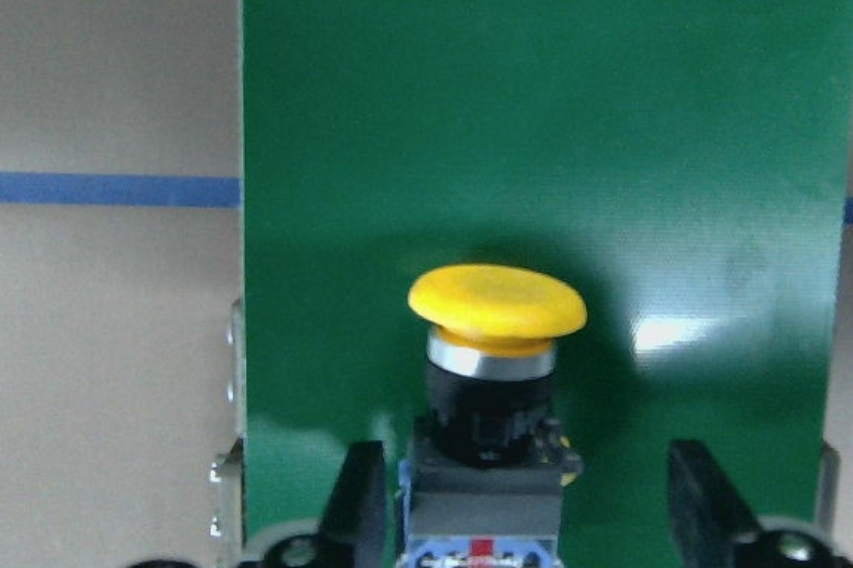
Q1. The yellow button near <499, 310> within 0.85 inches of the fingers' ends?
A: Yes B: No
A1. B

